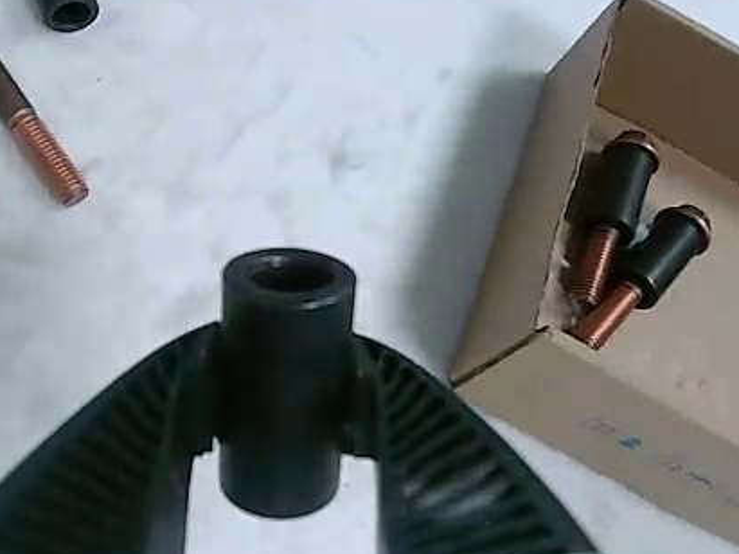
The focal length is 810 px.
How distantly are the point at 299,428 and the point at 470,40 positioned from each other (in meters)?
0.227

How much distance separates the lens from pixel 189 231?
0.237 meters

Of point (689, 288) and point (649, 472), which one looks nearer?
point (649, 472)

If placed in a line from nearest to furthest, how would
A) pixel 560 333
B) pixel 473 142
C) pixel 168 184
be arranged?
pixel 560 333 → pixel 168 184 → pixel 473 142

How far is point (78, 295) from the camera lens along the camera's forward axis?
0.716ft

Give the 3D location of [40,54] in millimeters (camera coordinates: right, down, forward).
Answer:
(-103, -70, 246)

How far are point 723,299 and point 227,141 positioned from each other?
0.181 metres

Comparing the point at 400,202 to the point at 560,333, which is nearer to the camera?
the point at 560,333

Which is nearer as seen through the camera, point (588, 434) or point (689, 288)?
point (588, 434)

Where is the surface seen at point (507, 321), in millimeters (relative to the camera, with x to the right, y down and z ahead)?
(37, 12, 226)

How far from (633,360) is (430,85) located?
0.116 m

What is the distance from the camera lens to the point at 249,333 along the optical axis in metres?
0.113

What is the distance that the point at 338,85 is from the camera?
0.279m

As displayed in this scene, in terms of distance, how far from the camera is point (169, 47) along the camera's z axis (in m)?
0.264

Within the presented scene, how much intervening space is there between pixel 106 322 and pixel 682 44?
21.2 cm

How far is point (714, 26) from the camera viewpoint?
1.193 feet

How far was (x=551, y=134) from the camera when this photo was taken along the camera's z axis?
0.271 meters

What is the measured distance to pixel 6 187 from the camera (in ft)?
0.736

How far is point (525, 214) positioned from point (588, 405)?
0.062 metres

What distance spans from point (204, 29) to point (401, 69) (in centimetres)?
7.2

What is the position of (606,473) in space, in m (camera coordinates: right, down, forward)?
(0.068, 0.056, 0.248)

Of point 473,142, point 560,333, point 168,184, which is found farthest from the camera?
point 473,142

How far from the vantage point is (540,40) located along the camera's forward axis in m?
0.322
